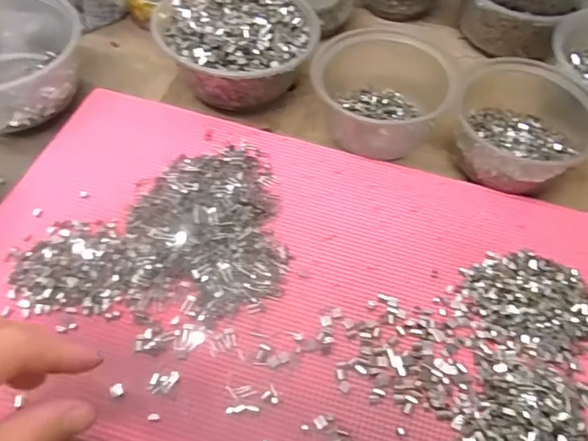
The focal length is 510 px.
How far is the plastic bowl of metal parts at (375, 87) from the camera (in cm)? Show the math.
Edges: (311, 83), (459, 83)
Real size ~ 12.5 cm
Size in pixels = 459 - 311 = 148 px
Distance from the camera = focal length * real size / size in pixels = 510 * 12.5 / 148 = 43.1 cm
